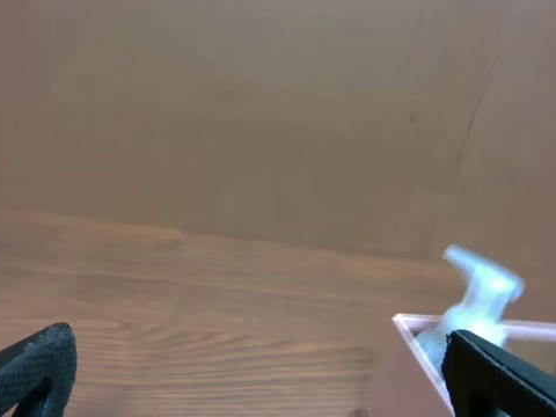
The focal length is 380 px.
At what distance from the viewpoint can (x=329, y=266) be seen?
0.604 m

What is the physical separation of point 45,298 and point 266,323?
0.818ft

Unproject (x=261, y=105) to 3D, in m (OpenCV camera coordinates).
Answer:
(-0.026, -0.154, 0.567)

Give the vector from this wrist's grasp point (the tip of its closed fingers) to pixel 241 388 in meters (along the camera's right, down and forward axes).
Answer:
(-0.029, 0.132, 0.248)

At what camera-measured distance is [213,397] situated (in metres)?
0.328

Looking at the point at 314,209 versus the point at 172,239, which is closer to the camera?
the point at 172,239

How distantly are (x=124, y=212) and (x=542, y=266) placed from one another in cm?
76.7

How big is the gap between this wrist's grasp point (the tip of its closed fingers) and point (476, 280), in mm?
230

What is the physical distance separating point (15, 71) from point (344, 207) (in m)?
0.537

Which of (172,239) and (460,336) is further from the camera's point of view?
(172,239)

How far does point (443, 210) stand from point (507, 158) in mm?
132

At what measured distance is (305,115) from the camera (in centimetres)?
57.8

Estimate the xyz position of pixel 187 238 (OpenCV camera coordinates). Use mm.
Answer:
(-149, 48, 609)

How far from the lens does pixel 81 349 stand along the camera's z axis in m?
0.348

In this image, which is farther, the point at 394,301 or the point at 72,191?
the point at 72,191

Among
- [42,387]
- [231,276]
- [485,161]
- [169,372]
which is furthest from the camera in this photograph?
[485,161]

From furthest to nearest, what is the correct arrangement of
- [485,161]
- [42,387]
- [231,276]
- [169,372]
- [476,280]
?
[485,161] > [231,276] > [169,372] > [476,280] > [42,387]

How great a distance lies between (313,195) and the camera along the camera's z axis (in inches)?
24.71

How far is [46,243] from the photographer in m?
0.509

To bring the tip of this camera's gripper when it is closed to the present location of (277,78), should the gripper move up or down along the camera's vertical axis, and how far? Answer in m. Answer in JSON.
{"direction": "up", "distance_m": 0.226}

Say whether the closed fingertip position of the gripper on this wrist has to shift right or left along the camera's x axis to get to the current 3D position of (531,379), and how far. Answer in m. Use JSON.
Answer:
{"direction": "right", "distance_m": 0.051}

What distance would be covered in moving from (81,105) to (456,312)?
54.6cm

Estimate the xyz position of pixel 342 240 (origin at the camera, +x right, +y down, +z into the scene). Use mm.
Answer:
(112, 56, 663)

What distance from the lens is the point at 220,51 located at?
53.3 cm

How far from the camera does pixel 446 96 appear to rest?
1.931ft

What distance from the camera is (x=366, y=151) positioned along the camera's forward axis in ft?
1.996

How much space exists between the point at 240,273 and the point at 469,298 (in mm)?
319
